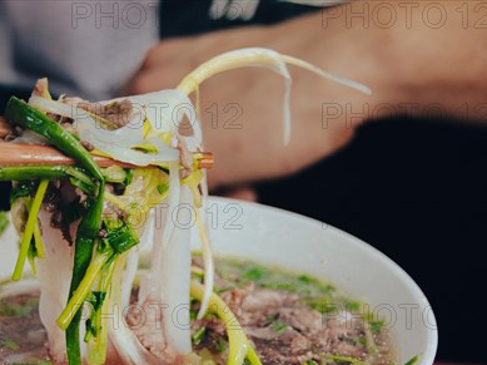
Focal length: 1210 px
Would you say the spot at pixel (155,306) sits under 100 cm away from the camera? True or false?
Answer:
True.
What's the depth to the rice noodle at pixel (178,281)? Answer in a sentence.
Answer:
The z-distance from the camera to the rice noodle at pixel (178,281) is 46.0 cm.
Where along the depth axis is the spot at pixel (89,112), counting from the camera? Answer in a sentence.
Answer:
Along the camera's viewing axis, the spot at pixel (89,112) is 42.5 cm out.
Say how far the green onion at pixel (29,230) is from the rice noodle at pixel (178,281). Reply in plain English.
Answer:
Straight-line distance, the green onion at pixel (29,230) to the rice noodle at pixel (178,281): 6.7 cm.
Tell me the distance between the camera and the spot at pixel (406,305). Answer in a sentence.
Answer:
The image puts the spot at pixel (406,305) at a depth of 46.2 cm.
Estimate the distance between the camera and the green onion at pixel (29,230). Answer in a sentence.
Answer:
The green onion at pixel (29,230) has a depth from the camera of 42.1 cm.
